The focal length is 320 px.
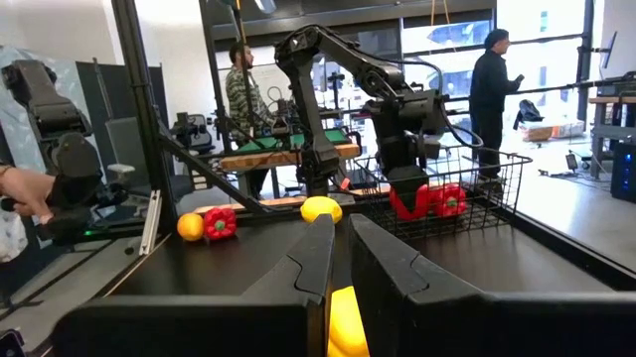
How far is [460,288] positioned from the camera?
0.06m

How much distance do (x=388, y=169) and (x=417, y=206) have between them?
0.09 meters

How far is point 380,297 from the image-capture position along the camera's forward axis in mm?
74

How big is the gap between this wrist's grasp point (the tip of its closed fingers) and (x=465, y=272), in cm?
42.1

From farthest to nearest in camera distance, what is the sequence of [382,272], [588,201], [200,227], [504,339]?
[588,201] > [200,227] > [382,272] > [504,339]

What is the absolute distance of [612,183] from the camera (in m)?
2.78

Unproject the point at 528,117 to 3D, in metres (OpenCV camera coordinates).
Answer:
(2.434, -0.724, 3.781)

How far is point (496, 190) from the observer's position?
69.0 cm

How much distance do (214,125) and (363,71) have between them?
2178 millimetres

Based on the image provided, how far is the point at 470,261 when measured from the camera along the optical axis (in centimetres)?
49.1

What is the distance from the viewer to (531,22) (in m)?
3.85

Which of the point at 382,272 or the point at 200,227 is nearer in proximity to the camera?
the point at 382,272

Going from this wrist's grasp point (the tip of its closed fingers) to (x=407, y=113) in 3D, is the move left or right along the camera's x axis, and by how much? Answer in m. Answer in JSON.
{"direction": "right", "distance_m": 0.140}

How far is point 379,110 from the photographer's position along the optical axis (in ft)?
1.94

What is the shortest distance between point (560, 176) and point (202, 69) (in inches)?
156.27

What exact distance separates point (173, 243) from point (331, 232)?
27.41 inches

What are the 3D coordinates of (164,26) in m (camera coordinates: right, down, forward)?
(-1.656, -1.623, 3.413)

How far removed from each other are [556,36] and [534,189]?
2123 millimetres

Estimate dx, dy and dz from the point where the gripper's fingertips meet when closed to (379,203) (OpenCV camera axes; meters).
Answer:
(0.125, 0.039, 0.649)

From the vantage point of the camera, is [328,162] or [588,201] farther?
[588,201]

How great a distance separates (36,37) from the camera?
2738mm

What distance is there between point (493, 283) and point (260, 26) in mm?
3796

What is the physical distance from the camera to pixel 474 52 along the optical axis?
3849mm

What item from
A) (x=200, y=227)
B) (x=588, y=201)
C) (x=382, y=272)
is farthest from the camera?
(x=588, y=201)

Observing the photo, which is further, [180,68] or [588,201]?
[180,68]

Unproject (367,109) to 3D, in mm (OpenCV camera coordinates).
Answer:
(87, -130, 607)

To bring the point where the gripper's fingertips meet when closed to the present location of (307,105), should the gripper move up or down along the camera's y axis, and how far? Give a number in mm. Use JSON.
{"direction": "up", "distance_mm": 186}
